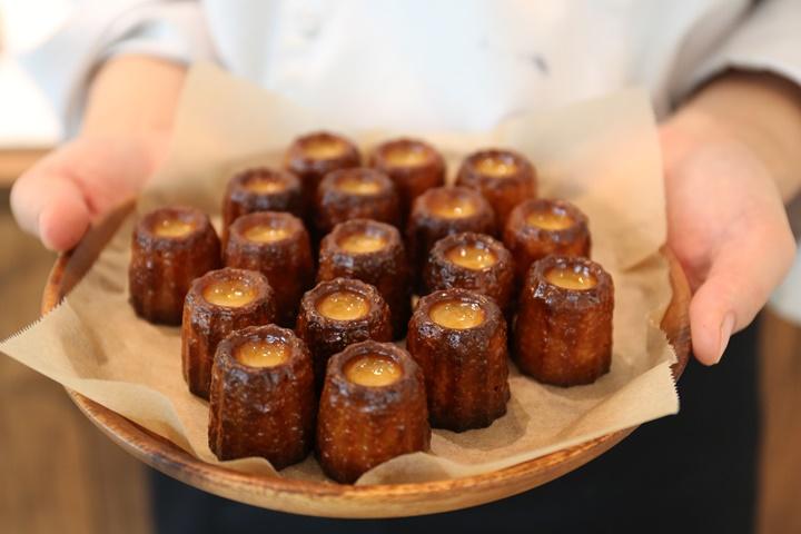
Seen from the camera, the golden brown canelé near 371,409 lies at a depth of 26.1 inches.
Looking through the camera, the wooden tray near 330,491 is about 25.0 inches away.
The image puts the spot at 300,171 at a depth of 34.6 inches.
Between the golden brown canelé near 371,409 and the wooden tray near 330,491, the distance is 1.8 inches.
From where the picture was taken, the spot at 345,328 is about 28.1 inches away.
